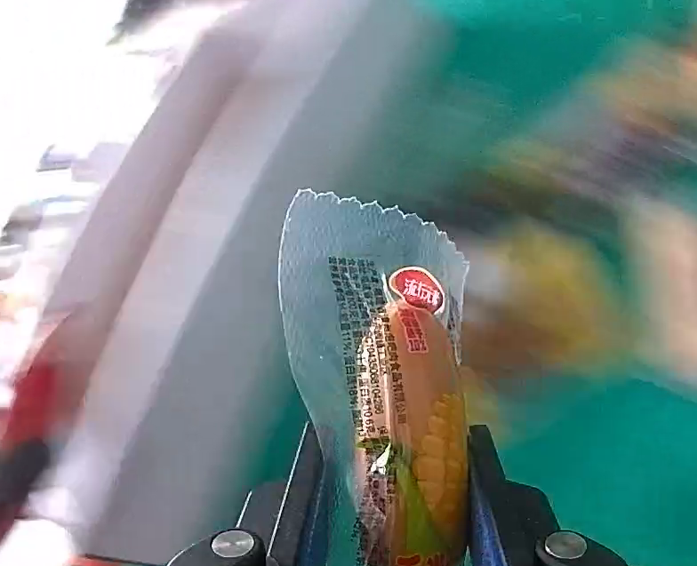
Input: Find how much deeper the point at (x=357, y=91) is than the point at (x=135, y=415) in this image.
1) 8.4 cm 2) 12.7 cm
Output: 1
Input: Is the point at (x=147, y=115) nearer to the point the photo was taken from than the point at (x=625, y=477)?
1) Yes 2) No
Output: 2
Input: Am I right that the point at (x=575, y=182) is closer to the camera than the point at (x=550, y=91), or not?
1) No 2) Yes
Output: 2
